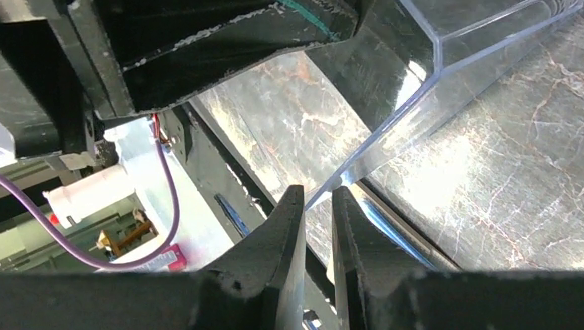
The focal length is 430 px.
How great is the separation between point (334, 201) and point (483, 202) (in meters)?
0.07

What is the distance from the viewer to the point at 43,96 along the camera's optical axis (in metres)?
0.10

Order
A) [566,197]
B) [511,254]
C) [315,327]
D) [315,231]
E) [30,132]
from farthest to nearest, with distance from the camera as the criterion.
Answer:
[315,327], [315,231], [511,254], [566,197], [30,132]

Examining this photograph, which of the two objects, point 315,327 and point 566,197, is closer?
point 566,197

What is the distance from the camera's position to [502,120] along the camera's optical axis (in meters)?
0.14

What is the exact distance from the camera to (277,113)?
0.28 meters

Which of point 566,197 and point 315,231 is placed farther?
point 315,231

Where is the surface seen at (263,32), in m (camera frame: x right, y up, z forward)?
(-0.009, 0.042, 0.137)

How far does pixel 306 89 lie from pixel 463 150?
10.4cm

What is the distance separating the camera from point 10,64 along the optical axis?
3.34 inches

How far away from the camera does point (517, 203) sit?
0.500 ft

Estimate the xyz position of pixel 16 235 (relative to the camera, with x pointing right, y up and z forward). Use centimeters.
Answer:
(-356.8, -90.9, 591.7)

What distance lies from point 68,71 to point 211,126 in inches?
11.58

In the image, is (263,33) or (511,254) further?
(511,254)

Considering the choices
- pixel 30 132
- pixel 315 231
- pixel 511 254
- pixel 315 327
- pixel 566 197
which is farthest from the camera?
pixel 315 327

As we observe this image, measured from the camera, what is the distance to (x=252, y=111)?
1.018ft

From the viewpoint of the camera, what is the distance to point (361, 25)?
17.9 centimetres

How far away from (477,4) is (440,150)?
0.07 metres

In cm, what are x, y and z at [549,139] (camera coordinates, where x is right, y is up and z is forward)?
(8.2, 0.8, 13.1)

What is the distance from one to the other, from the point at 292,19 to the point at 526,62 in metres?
0.07

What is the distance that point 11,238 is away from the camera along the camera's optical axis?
19.272ft

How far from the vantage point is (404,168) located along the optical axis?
19.7 cm

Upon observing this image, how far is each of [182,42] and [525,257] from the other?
143mm
